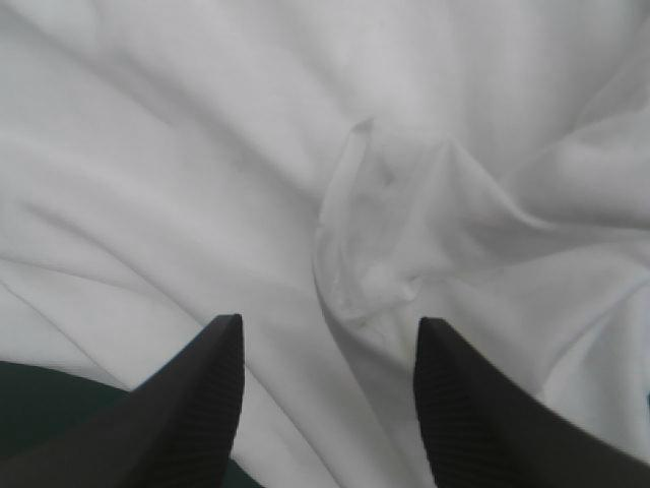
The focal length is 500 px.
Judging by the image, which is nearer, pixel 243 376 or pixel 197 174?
pixel 243 376

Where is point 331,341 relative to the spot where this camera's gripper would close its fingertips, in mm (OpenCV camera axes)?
(1, 12, 62)

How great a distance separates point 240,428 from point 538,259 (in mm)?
143

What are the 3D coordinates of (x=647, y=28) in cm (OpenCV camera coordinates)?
(7.4, -4.4, 11.6)

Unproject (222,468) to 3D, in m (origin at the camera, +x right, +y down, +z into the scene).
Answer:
(-0.021, 0.052, 0.106)

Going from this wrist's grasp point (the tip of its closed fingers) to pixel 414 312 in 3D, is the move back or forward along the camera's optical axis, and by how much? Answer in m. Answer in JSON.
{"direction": "forward", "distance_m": 0.039}

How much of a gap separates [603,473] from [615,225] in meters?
0.065

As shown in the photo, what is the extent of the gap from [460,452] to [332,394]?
0.106 m

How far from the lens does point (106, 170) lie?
199 mm

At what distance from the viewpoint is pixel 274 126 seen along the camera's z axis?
16.4 cm

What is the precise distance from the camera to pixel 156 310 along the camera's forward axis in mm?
215

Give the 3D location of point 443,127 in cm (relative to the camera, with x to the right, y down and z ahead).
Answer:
(3.4, -2.7, 14.5)

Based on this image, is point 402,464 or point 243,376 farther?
point 402,464

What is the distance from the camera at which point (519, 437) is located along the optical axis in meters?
0.072

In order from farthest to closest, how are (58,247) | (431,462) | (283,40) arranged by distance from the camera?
(58,247) > (283,40) > (431,462)

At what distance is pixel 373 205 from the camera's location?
0.147m

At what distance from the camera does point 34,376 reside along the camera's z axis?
259 millimetres

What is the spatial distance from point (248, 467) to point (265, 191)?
0.412 ft

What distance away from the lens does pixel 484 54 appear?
5.38 inches

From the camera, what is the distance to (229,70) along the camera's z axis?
16.3 cm

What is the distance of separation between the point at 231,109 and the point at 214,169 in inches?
0.95

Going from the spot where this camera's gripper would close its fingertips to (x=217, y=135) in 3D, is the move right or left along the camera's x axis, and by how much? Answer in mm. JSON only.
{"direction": "left", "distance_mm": 38}

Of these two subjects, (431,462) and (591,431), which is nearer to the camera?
(431,462)

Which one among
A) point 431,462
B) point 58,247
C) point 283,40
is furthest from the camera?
point 58,247

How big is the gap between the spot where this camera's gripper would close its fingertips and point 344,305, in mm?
45

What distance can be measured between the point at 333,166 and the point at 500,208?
5.5cm

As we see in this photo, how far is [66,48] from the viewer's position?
0.186 meters
